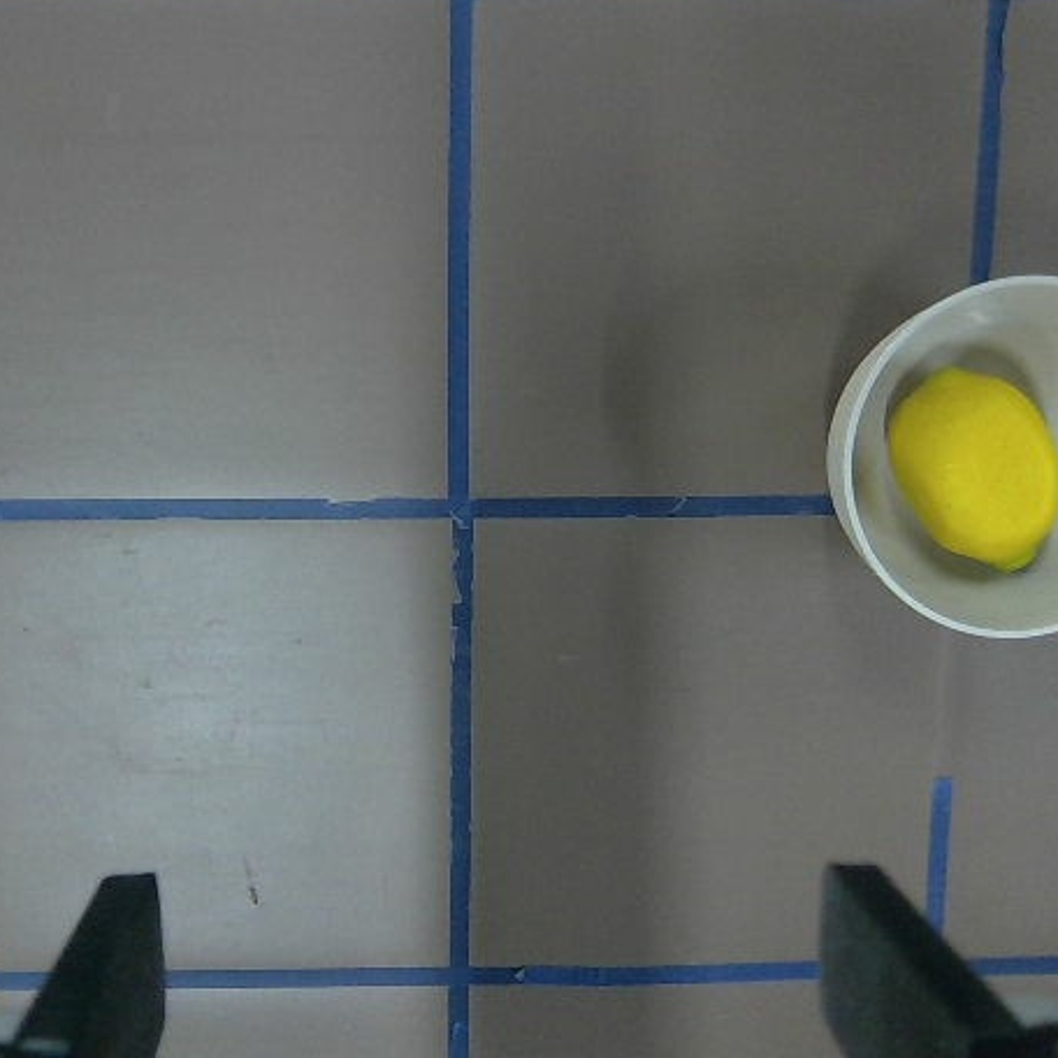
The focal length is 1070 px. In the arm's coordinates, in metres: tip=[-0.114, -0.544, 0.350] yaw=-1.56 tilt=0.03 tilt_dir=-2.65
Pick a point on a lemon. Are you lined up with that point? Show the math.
Lemon: at (975, 455)
Going straight down, the gripper lands at: (416, 526)
Offset right in the image ≈ 0.235 m
Offset up in the image ≈ 0.037 m
Image right, in the arm's axes = (cos(yaw), sin(yaw)) = (cos(-1.56), sin(-1.56)) = (0.011, -1.000)
Image up, in the arm's axes = (-sin(yaw), cos(yaw)) = (1.000, 0.011)
Move = offset right × image right + offset up × image up = 0.235 × (0.011, -1.000) + 0.037 × (1.000, 0.011) = (0.040, -0.235) m
New position = tip + move = (-0.114, -0.544) + (0.040, -0.235) = (-0.074, -0.779) m
Distance to move = √(0.040² + (-0.235)²) = 0.238 m
Lined up (within 0.02 m)? 0.238 ≥ 0.02, so no
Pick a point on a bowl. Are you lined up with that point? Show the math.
Bowl: at (1056, 337)
Going straight down, the gripper lands at: (416, 526)
Offset right in the image ≈ 0.281 m
Offset up in the image ≈ 0.087 m
Image right, in the arm's axes = (cos(yaw), sin(yaw)) = (cos(-1.56), sin(-1.56)) = (0.011, -1.000)
Image up, in the arm's axes = (-sin(yaw), cos(yaw)) = (1.000, 0.011)
Move = offset right × image right + offset up × image up = 0.281 × (0.011, -1.000) + 0.087 × (1.000, 0.011) = (0.090, -0.280) m
New position = tip + move = (-0.114, -0.544) + (0.090, -0.280) = (-0.024, -0.824) m
Distance to move = √(0.090² + (-0.280)²) = 0.294 m
Lined up (within 0.02 m)? 0.294 ≥ 0.02, so no
